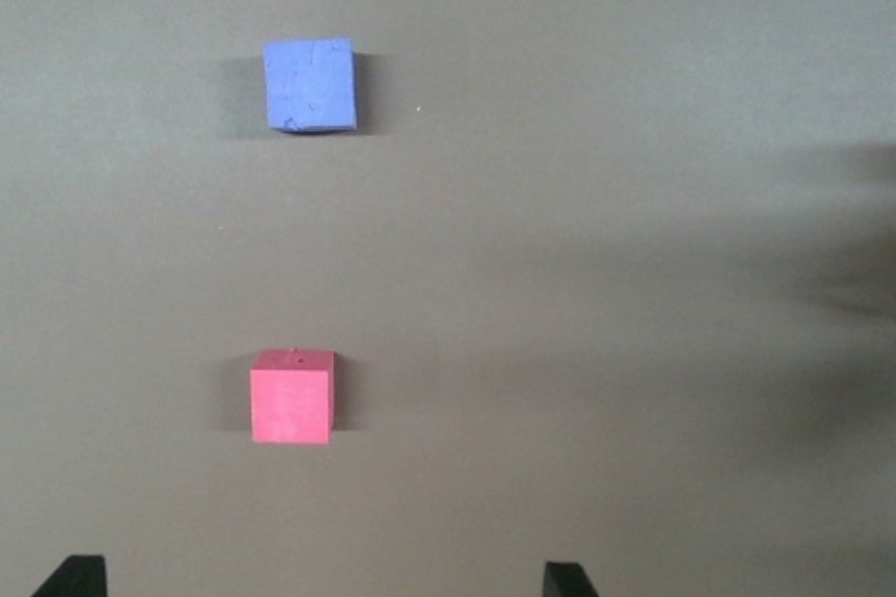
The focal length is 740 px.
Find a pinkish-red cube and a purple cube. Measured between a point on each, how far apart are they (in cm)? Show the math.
Pinkish-red cube: at (292, 378), depth ≈ 56.3 cm
Purple cube: at (309, 73), depth ≈ 51.6 cm
Difference in the image plane ≈ 21.7 cm
Depth difference = 56.3 - 51.6 = 4.7 cm
Total distance = √(difference in the image plane² + depth difference²) = √(21.7² + 4.7²) = 22.2 cm
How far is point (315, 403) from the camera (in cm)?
56.7
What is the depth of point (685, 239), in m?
0.596
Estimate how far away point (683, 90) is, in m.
0.572
